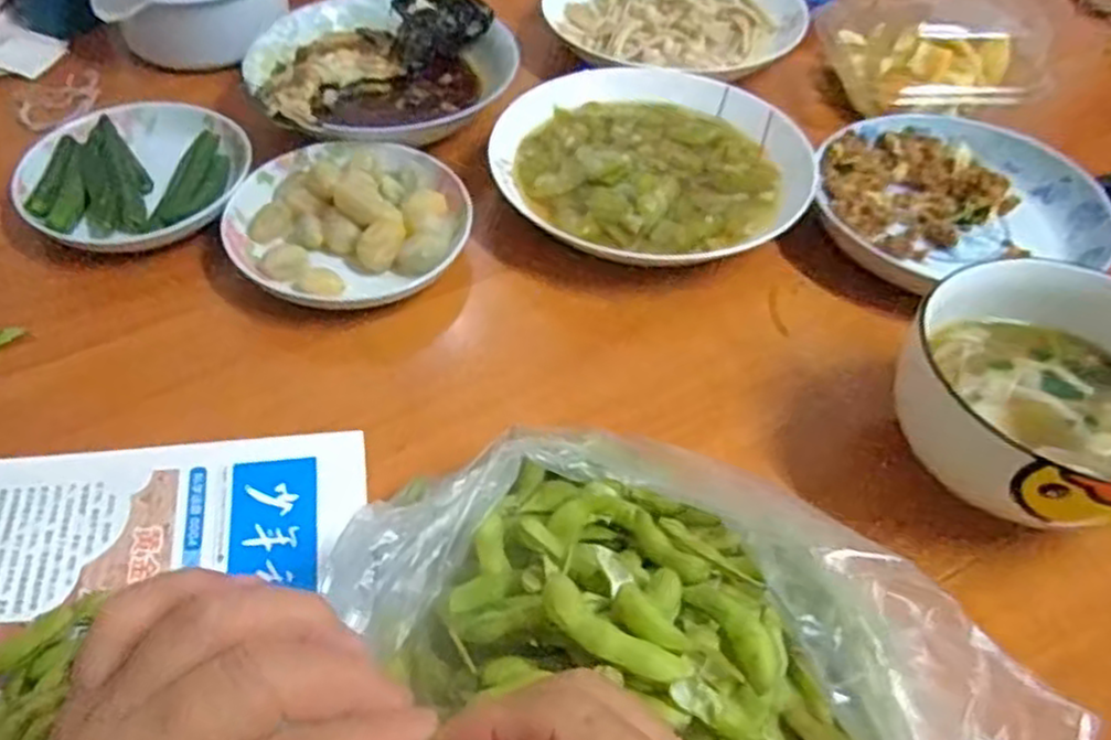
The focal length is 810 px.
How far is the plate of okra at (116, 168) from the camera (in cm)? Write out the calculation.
Edges: (13, 171), (249, 171)
Actual span ≈ 16.5 cm
Span in the image = 249 - 13 = 236 px
Distance from the camera = focal length × actual span / span in the image = 810 × 16.5 / 236 = 56.6 cm
